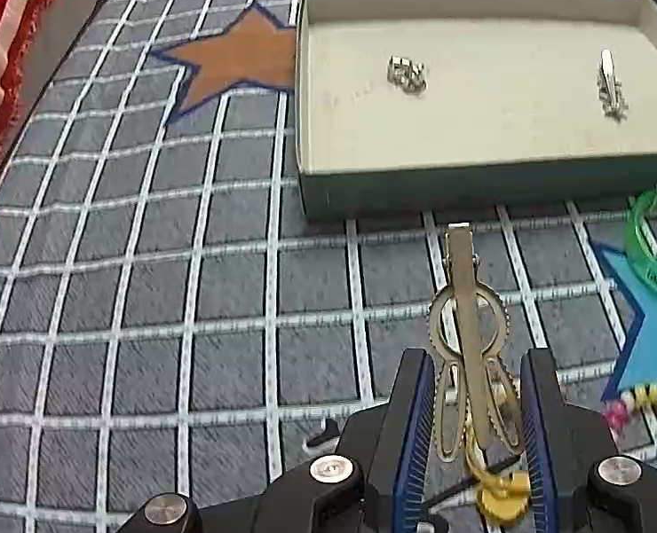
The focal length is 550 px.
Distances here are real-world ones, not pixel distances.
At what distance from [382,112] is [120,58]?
8.94 inches

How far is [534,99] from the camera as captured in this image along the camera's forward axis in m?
0.323

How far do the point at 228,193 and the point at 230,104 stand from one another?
0.081 m

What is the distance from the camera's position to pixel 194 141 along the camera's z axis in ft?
1.062

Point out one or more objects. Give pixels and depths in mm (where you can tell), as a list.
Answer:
- silver clip (611, 85): 318 mm
- gold hair clip (470, 329)
- checked star-print cloth (162, 258): 274 mm

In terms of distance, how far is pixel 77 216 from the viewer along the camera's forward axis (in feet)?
0.975

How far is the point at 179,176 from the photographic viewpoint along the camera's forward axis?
30.7 centimetres

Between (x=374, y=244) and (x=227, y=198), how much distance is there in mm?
86

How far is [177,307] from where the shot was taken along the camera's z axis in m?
0.255

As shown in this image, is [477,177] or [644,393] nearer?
[644,393]

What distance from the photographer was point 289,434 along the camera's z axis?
0.215m

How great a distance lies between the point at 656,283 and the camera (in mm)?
231

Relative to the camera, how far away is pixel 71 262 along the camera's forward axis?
27.9cm

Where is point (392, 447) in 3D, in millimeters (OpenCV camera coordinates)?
(9, 30, 87)

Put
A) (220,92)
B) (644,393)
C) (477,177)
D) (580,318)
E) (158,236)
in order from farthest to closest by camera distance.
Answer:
1. (220,92)
2. (158,236)
3. (477,177)
4. (580,318)
5. (644,393)

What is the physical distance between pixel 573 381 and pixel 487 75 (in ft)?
0.715

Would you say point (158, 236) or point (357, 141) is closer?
point (158, 236)

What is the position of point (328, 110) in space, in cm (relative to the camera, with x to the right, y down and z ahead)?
(-0.3, -9.4, 32.7)
